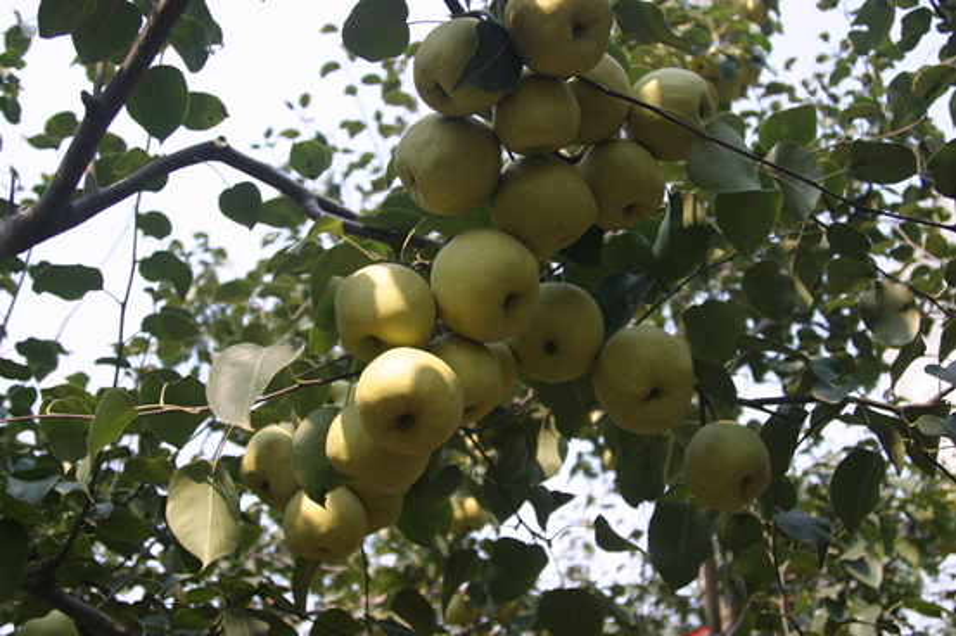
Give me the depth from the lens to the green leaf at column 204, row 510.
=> Looking through the camera, the green leaf at column 204, row 510 is about 60.3 centimeters away.
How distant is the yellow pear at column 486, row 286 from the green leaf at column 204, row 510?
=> In the real scene, the green leaf at column 204, row 510 and the yellow pear at column 486, row 286 are separated by 25.4 centimeters, point to point.
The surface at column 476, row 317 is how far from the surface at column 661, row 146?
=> Taking depth into account, the surface at column 661, row 146 and the surface at column 476, row 317 are 21.0 centimeters apart.
